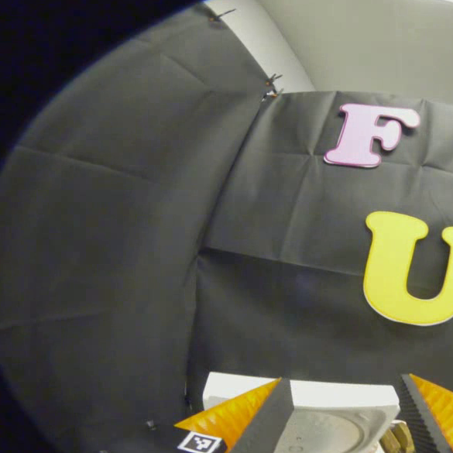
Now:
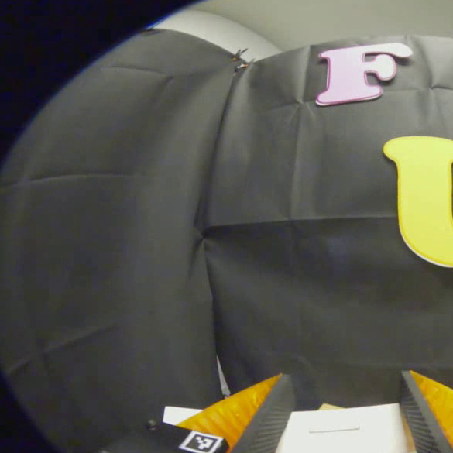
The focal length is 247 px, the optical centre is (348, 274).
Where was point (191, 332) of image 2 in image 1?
[171, 335]
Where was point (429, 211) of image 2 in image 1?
[388, 277]
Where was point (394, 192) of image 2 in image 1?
[365, 256]
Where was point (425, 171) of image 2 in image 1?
[393, 244]
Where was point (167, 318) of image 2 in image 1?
[155, 319]
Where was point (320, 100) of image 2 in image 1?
[327, 157]
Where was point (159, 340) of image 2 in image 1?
[144, 336]
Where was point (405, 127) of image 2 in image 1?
[388, 201]
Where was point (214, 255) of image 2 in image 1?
[204, 272]
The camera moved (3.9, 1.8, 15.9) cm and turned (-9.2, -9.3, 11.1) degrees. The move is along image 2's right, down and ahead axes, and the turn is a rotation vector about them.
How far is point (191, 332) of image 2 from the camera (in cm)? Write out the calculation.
In image 1: (171, 335)
Lens distortion: too large to triangulate
Depth by eye ≈ 62.7 cm
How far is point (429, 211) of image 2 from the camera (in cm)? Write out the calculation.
In image 1: (388, 277)
Lens distortion: too large to triangulate
Depth by eye ≈ 54.2 cm
